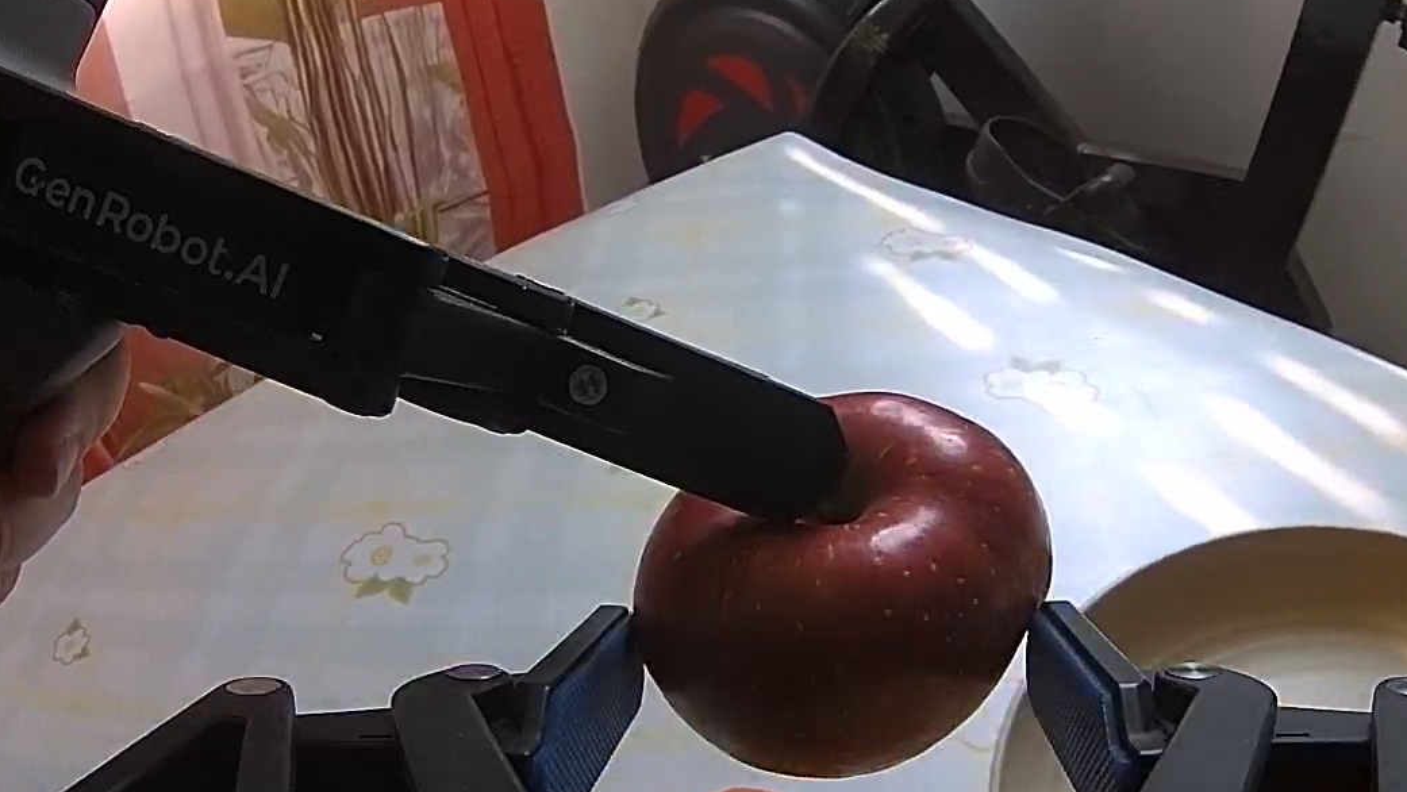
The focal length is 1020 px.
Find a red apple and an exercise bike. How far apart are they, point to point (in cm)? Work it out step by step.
Red apple: pixel (825, 646), depth ~ 12.2 cm
Exercise bike: pixel (825, 25), depth ~ 97.0 cm
Offset across the image ~ 39.3 cm
Depth offset = 97.0 - 12.2 = 84.8 cm
Straight-line distance = sqrt(offset across the image**2 + depth offset**2) = sqrt(39.3**2 + 84.8**2) = 93.5 cm
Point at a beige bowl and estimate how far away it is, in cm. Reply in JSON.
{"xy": [1313, 610], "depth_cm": 28.3}
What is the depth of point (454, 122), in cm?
81.8
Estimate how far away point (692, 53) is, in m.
1.123
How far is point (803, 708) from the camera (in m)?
0.124
